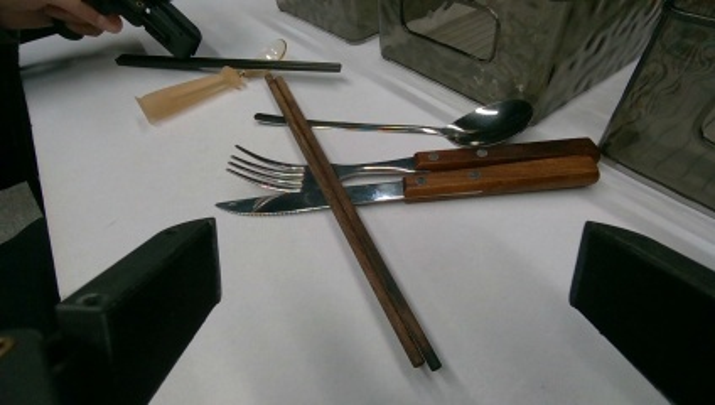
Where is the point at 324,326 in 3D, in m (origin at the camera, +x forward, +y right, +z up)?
(0.154, -0.013, -0.051)

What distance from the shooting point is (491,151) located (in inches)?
7.83

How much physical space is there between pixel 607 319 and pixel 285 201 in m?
0.156

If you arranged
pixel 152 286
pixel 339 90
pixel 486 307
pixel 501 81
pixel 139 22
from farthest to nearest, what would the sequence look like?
pixel 139 22, pixel 339 90, pixel 501 81, pixel 486 307, pixel 152 286

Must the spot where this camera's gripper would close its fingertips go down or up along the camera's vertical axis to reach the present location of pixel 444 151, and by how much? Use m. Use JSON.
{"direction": "up", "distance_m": 0.038}

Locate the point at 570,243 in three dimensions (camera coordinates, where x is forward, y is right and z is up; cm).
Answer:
(16.7, 9.8, -1.8)

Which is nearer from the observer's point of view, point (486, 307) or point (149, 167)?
point (486, 307)

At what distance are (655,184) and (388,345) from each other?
0.156m

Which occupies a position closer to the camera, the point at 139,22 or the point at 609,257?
the point at 609,257

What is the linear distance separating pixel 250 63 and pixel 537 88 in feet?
0.723

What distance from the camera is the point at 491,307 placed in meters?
0.151

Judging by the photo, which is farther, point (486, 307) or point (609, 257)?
point (486, 307)

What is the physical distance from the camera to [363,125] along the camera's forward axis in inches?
9.54

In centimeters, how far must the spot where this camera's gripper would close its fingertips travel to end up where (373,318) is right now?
5.7

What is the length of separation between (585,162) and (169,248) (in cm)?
19.0

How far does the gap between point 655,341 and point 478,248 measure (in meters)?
0.101

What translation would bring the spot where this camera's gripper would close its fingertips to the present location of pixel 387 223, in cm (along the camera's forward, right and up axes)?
(7.5, 0.7, -0.2)

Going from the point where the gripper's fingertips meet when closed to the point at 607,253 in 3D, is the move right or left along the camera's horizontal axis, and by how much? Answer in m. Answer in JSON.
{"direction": "right", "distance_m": 0.046}

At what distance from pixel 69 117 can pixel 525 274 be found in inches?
14.19

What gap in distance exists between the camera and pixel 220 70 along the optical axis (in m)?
0.327

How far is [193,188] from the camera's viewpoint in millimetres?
223

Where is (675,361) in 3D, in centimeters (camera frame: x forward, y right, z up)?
(6.6, 5.8, -2.9)

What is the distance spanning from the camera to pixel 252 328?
157mm

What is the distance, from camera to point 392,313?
15.0 cm

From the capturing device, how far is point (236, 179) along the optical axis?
0.734ft

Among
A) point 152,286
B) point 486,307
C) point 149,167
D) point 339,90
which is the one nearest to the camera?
point 152,286

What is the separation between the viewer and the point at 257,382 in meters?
0.142
